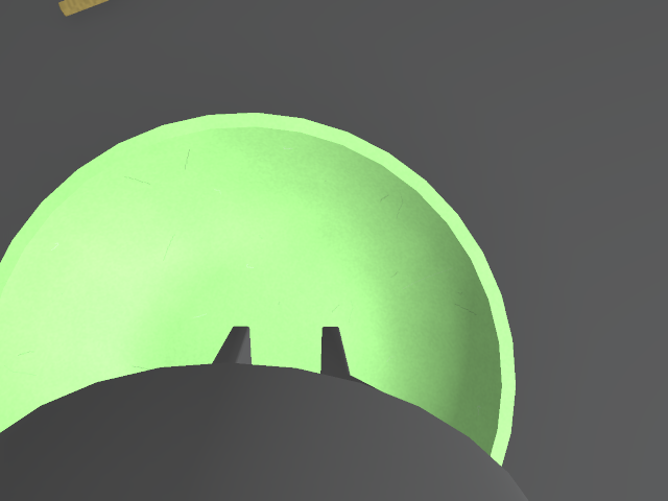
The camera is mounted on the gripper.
Q1. What's the depth of the bowl near (260, 262) in this frame?
A1. 12.9 cm.

Q2. Check whether the distance from the camera to the spot at pixel (80, 156) is below 5.6 cm. Answer yes or no.
A2. No.

Q3. Tell me the distance from the viewpoint to the spot at pixel (358, 352).
A3. 13.0 cm.

Q4. Tell me how far into the scene the spot at pixel (4, 97) sits, measured from the camera.
A4. 13.1 cm.

Q5. If you measured straight from the spot at pixel (571, 132) to the bowl near (260, 262) with a ruler, what would you get?
A5. 9.1 cm.

Q6. Guess how far the spot at pixel (401, 259) is from the lens.
A6. 12.3 cm.

